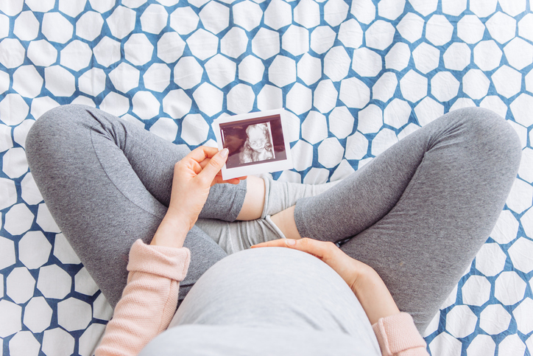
<question>What's the camera's distance to the gray leggings? I need it in centimetres. Digits only.</question>
<answer>73</answer>
